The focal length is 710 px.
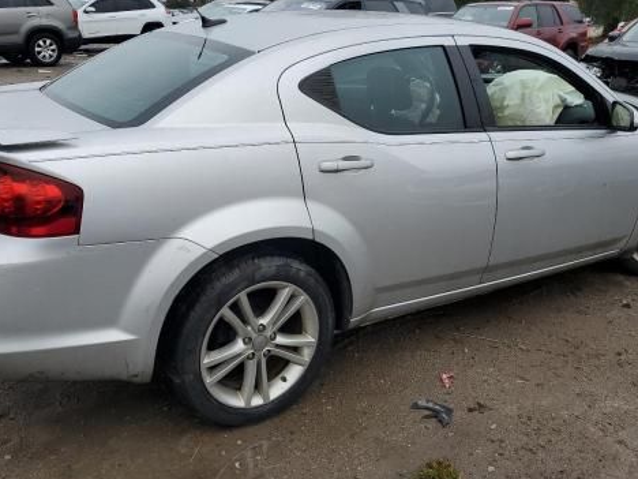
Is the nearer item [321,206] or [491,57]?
[321,206]

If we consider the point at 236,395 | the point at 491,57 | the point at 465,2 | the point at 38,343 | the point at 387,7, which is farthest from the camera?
the point at 465,2

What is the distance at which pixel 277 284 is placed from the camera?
2.66m

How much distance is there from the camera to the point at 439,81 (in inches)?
124

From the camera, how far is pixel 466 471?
2631 mm

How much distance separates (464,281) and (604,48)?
6400mm

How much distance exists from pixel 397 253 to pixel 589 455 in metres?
1.05

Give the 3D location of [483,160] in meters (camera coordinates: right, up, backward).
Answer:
(0.72, 0.35, -3.13)

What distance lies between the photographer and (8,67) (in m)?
14.6

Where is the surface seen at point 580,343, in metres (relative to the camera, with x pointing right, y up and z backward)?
(1.30, -0.51, -3.59)

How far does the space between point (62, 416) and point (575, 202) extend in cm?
255

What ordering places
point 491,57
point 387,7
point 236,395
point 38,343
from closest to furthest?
point 38,343 → point 236,395 → point 491,57 → point 387,7

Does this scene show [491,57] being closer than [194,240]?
No

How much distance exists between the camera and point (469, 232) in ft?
10.3

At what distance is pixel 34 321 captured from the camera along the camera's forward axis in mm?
2256

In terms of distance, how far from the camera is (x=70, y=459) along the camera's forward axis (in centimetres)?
261

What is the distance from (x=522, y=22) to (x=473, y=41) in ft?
34.0

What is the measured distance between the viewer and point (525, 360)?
11.2 ft

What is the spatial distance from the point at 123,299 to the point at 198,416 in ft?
2.07

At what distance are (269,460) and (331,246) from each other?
82 centimetres

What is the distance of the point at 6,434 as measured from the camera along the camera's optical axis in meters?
2.73

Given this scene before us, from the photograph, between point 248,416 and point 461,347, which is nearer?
point 248,416

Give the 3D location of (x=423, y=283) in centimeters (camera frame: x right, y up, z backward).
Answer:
(46, -19, -314)
